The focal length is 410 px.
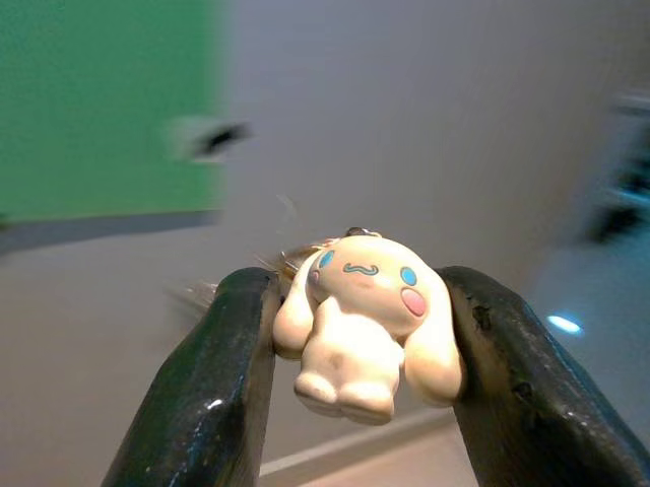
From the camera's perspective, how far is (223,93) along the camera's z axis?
0.375 metres

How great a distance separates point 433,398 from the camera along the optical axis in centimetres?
7.7

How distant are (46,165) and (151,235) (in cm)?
11.1

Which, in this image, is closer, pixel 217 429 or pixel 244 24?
pixel 217 429

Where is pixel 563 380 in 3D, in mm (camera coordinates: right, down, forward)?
(34, 21, 59)

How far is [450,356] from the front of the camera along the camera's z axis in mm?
77

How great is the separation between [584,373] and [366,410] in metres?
0.035

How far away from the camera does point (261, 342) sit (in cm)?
7.4

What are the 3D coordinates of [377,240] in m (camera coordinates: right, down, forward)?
(0.012, 0.001, 0.094)

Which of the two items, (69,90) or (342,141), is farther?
(342,141)

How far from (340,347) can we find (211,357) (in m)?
0.024

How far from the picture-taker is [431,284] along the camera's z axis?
0.087 m

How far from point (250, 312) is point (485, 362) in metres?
0.042

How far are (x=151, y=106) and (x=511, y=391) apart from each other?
14.58 inches

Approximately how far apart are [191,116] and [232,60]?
0.062m

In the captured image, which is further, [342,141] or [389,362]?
[342,141]

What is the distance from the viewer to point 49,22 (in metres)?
0.302

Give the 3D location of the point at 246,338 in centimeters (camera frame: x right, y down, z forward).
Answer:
(-1.3, 1.7, 6.8)

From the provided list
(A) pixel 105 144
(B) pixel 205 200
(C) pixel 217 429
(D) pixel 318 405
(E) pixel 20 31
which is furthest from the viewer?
(B) pixel 205 200

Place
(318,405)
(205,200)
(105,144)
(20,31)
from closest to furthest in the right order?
(318,405) < (20,31) < (105,144) < (205,200)

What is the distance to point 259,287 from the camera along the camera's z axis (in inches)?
3.27

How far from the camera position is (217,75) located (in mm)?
365

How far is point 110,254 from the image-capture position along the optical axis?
0.415 meters
